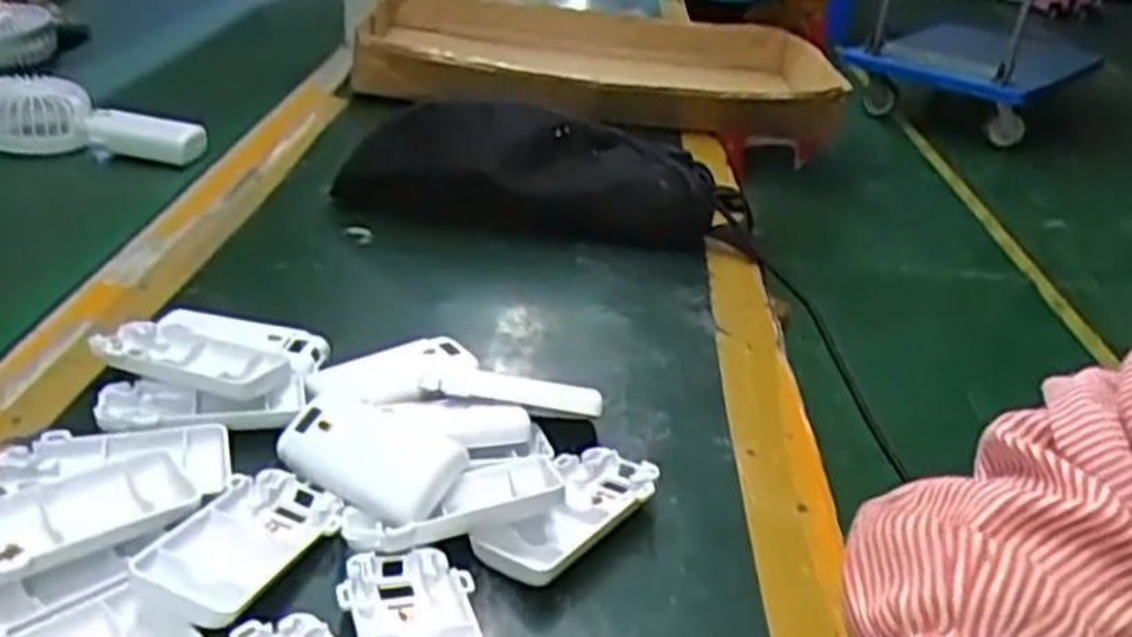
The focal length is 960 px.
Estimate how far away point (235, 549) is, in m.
0.381
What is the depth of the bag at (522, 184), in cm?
71.8
